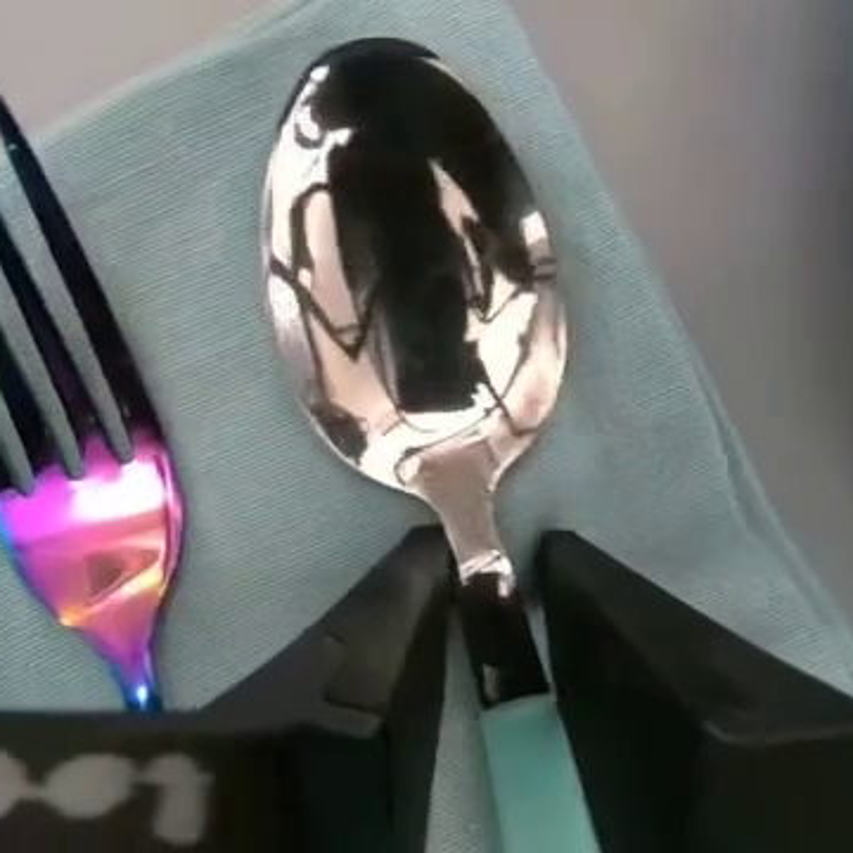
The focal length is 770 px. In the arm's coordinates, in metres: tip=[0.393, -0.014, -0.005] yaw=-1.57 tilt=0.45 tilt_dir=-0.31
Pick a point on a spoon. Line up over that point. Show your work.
Spoon: pixel (413, 309)
Where the gripper would land: (500, 567)
Error right in the image ≈ -0.014 m
Error up in the image ≈ 0.034 m
Image right, in the arm's axes = (cos(yaw), sin(yaw)) = (cos(-1.57), sin(-1.57)) = (0.001, -1.000)
Image up, in the arm's axes = (-sin(yaw), cos(yaw)) = (1.000, 0.001)
Move = error right × image right + error up × image up = -0.014 × (0.001, -1.000) + 0.034 × (1.000, 0.001) = (0.034, 0.014) m
Target = tip + move = (0.393, -0.014) + (0.034, 0.014) = (0.427, 0.000) m
Distance to move = √(0.034² + 0.014²) = 0.037 m
Lined up to begin with (within 0.02 m)? 0.037 ≥ 0.02, so no
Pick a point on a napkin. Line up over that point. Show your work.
Napkin: pixel (617, 451)
Where the gripper would land: (500, 567)
Error right in the image ≈ 0.015 m
Error up in the image ≈ 0.016 m
Image right, in the arm's axes = (cos(yaw), sin(yaw)) = (cos(-1.57), sin(-1.57)) = (0.001, -1.000)
Image up, in the arm's axes = (-sin(yaw), cos(yaw)) = (1.000, 0.001)
Move = error right × image right + error up × image up = 0.015 × (0.001, -1.000) + 0.016 × (1.000, 0.001) = (0.016, -0.015) m
Target = tip + move = (0.393, -0.014) + (0.016, -0.015) = (0.409, -0.029) m
Distance to move = √(0.016² + (-0.015)²) = 0.022 m
Lined up to begin with (within 0.02 m)? 0.022 ≥ 0.02, so no
